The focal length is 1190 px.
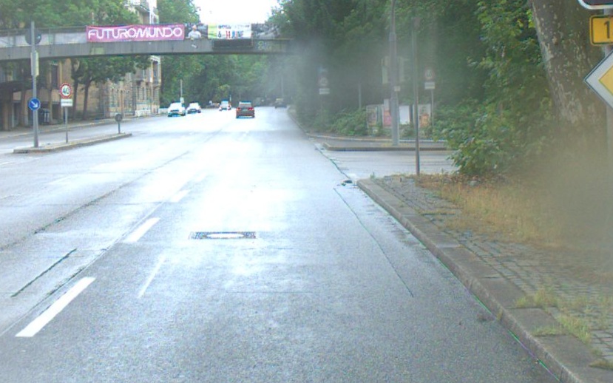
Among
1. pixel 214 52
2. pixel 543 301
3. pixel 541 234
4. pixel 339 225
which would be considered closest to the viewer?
pixel 543 301

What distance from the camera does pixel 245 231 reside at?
15.0m

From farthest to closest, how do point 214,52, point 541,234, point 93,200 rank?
point 214,52 > point 93,200 > point 541,234

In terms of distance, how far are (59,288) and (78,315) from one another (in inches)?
60.2

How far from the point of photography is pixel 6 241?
14.1 meters

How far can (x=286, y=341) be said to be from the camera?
26.3ft

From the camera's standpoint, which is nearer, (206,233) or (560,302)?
(560,302)

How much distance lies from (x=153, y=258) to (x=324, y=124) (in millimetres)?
50267

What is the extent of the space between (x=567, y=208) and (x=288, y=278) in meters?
6.10

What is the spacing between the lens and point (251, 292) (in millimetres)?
10117

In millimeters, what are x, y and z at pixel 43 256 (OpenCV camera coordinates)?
(-2788, 653, 12654)

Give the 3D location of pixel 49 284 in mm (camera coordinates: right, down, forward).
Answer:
(-2258, 779, 10546)

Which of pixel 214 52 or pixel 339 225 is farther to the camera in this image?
pixel 214 52

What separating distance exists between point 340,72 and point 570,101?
39758 millimetres

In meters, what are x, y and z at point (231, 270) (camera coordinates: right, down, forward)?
(-0.72, 0.71, 11.48)

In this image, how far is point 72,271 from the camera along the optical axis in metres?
11.4

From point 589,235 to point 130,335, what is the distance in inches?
250

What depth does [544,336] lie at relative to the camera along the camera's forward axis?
7.79 m

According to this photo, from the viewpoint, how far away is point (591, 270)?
10.4 meters

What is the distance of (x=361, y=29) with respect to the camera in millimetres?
60368

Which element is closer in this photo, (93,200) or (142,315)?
(142,315)

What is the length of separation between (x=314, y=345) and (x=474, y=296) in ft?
7.24

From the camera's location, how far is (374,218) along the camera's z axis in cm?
1640
